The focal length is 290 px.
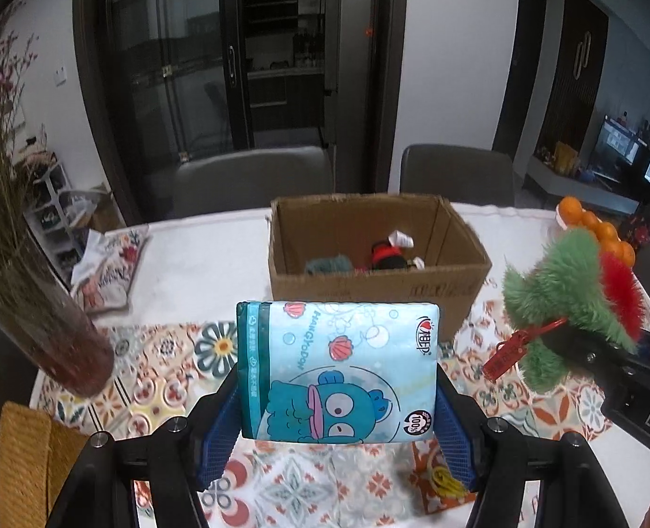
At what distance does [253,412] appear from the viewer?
0.09m

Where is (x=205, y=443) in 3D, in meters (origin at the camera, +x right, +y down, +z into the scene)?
(-0.034, 0.048, 0.064)

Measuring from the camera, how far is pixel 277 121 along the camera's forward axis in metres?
2.99

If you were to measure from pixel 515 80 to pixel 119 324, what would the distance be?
3319mm

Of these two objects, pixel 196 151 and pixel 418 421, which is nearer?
pixel 418 421

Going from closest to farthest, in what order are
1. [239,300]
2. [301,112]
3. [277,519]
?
[277,519] < [239,300] < [301,112]

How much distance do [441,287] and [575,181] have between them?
278.8 centimetres

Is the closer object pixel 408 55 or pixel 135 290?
pixel 135 290

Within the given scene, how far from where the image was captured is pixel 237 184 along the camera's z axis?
2.039ft

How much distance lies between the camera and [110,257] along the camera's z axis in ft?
1.46

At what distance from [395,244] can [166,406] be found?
392 millimetres

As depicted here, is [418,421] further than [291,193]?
No

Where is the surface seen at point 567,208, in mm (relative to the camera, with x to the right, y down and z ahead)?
(577, -151, 509)

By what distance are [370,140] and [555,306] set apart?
160.6 centimetres

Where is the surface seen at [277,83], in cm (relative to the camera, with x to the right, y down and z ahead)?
(-52.3, -196.4, 267.5)

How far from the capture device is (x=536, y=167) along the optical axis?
2.08m

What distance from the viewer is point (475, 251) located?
12.00 inches

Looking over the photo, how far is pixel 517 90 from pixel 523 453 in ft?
10.61

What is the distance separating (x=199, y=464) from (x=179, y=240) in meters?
0.58

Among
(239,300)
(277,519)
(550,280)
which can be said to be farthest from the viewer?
(239,300)

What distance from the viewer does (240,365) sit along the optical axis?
0.300 feet

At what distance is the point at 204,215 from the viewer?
2.054ft

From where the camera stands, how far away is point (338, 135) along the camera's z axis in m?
1.56
